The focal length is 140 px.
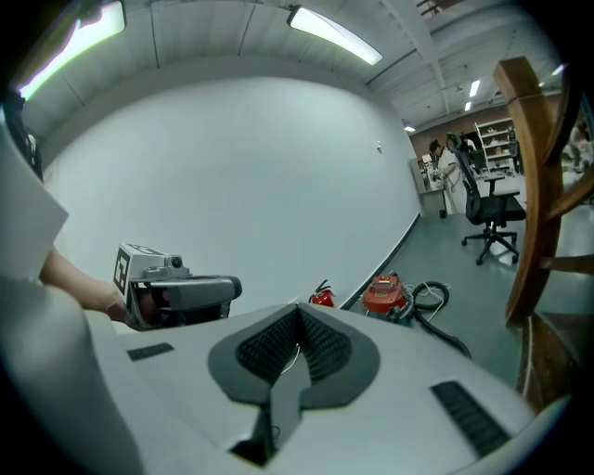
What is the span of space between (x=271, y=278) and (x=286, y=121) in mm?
1138

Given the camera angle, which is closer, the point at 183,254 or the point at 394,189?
the point at 183,254

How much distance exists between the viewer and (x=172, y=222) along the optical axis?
0.589m

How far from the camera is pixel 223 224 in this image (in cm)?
71.3

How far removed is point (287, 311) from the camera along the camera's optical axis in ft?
0.313

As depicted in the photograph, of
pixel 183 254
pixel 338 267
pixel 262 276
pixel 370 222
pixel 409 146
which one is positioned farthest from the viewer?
pixel 409 146

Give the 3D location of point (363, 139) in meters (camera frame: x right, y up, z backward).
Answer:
(0.745, 1.083, -1.283)

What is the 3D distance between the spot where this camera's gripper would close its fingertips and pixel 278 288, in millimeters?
803

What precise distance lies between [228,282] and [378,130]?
2.331 meters

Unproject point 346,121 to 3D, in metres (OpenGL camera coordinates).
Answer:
(0.530, 1.222, -1.178)

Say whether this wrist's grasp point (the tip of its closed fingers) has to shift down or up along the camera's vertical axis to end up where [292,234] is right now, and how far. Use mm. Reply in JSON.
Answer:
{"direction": "up", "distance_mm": 70}

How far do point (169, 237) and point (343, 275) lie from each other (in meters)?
1.214

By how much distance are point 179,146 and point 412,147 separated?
11.987 ft

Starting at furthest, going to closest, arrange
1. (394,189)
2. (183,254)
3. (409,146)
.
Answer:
(409,146), (394,189), (183,254)

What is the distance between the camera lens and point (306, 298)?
0.941m

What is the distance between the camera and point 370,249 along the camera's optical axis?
1263mm

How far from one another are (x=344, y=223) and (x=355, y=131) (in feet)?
3.506

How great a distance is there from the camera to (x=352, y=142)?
119.1cm

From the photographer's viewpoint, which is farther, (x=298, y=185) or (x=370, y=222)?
(x=370, y=222)

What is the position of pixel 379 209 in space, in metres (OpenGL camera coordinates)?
(0.878, 0.293, -1.341)

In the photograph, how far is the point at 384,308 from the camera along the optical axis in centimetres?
57.0

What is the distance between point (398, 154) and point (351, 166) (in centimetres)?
134.6

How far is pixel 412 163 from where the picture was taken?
5.877 ft

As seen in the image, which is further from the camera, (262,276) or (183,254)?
(262,276)

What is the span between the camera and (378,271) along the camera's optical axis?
1.310 metres

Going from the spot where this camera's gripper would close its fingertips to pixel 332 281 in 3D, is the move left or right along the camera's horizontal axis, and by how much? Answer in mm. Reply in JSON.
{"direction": "right", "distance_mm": 291}

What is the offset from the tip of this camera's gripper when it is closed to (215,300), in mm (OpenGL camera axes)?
(-76, -13, -19)
